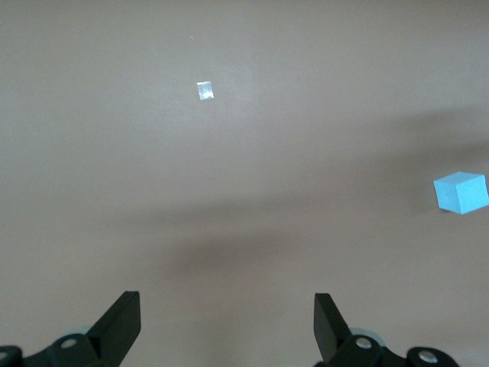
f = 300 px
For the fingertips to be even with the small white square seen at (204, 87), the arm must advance 38.1 centimeters.
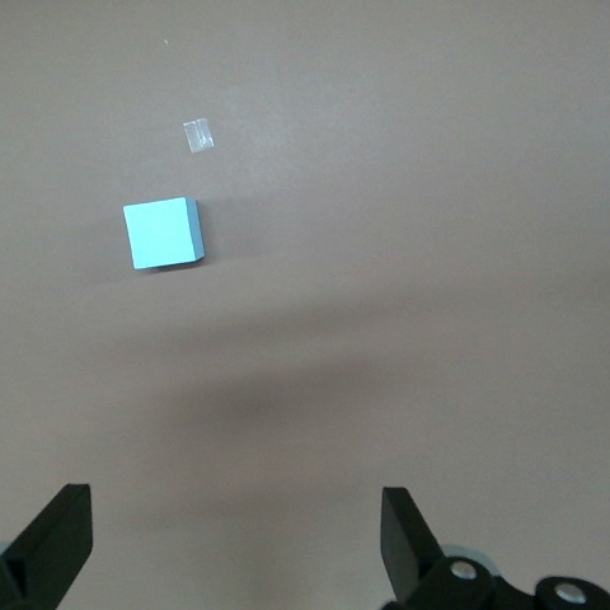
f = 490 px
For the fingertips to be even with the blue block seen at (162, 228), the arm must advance 30.8 centimeters.
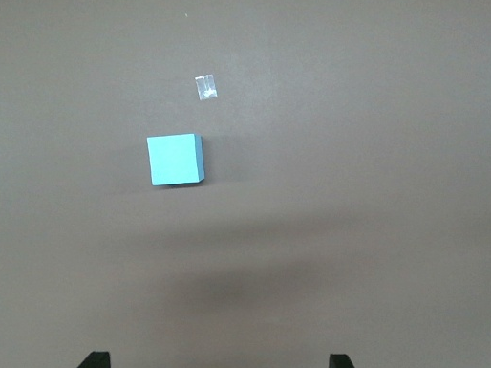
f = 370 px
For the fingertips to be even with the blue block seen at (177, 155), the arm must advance 30.7 centimeters.
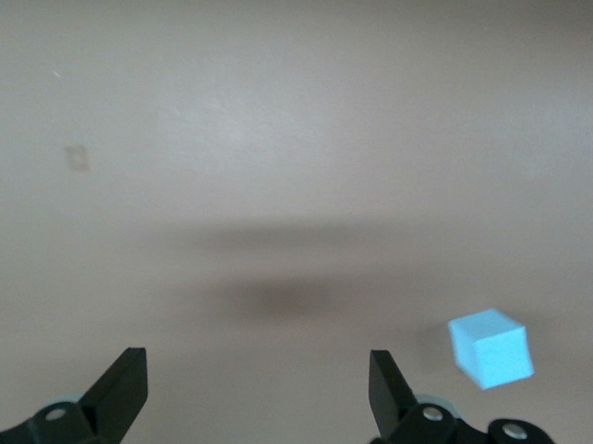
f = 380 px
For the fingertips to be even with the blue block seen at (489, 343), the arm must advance 26.1 centimeters.
